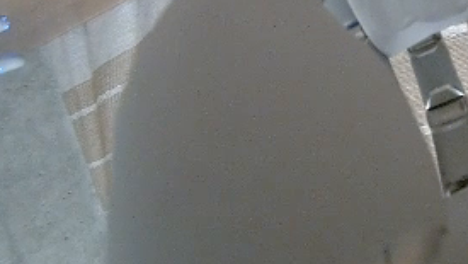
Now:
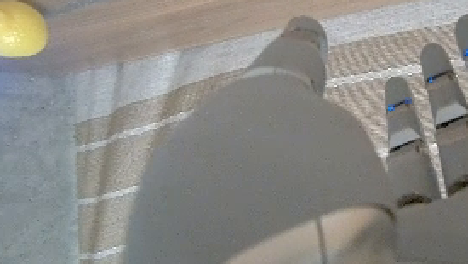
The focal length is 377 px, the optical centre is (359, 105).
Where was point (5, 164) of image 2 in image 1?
[5, 145]
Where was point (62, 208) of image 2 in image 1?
[74, 175]
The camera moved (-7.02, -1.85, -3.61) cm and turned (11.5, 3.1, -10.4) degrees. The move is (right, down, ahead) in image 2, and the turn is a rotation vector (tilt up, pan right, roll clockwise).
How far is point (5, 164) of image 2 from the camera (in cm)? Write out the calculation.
Match in image 1: (5, 145)
Lens distortion: small, but non-square pixels can throw off triangulation
Depth: about 72.1 cm
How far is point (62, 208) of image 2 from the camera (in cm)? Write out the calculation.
Match in image 1: (74, 175)
Lens distortion: small, but non-square pixels can throw off triangulation
Depth: about 79.9 cm
